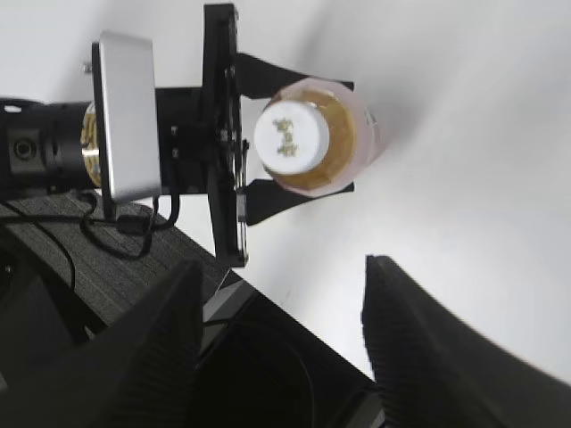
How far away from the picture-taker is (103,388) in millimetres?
65

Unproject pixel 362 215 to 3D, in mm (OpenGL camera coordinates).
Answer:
(67, -16, -391)

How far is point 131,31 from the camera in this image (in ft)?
1.573

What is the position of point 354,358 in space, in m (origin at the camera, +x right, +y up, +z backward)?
(0.060, -0.144, -0.393)

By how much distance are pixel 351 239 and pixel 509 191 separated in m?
0.134

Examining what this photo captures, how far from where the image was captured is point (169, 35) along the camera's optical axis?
46.2 cm

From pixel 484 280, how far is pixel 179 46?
1.203 ft

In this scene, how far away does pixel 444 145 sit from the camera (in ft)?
1.209

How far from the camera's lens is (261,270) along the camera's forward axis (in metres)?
0.424

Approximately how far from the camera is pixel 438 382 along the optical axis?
69 millimetres

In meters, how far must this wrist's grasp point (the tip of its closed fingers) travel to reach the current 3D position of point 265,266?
0.305

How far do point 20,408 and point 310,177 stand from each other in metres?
0.173

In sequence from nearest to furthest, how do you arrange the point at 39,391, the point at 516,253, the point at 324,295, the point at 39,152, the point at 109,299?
1. the point at 39,391
2. the point at 39,152
3. the point at 516,253
4. the point at 324,295
5. the point at 109,299

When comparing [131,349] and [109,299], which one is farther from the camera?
[109,299]

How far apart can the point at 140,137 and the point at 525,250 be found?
0.988 ft

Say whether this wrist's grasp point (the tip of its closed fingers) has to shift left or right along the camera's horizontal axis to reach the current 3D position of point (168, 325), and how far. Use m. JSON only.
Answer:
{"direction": "left", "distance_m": 0.023}

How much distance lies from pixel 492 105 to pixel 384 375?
31.5 cm

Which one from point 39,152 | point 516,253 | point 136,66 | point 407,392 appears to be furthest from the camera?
point 516,253

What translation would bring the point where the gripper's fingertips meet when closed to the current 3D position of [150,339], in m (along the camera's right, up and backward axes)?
(-0.024, 0.000, 0.041)

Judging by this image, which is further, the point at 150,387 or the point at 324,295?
the point at 324,295

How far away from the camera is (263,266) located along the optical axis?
1.388ft

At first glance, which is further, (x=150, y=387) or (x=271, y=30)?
(x=271, y=30)

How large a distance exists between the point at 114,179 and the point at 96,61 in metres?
0.053

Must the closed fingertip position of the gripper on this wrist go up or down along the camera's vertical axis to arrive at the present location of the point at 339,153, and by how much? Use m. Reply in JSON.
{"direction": "up", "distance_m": 0.047}

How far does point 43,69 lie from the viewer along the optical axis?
522 mm

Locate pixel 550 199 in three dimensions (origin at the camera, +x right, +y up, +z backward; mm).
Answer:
(204, -1, -342)

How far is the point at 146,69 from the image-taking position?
0.657 ft
